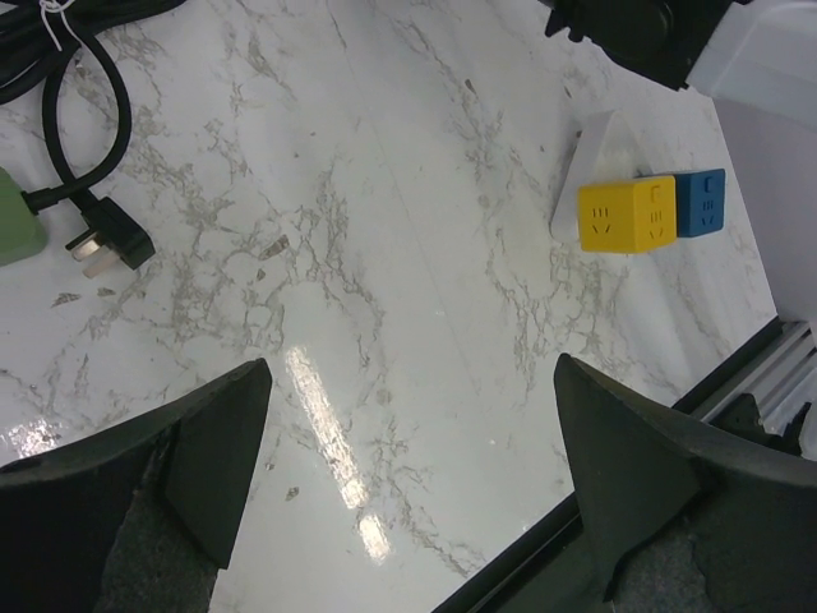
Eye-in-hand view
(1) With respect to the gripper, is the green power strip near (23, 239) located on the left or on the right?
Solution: left
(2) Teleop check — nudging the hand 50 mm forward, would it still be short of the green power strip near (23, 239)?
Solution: yes
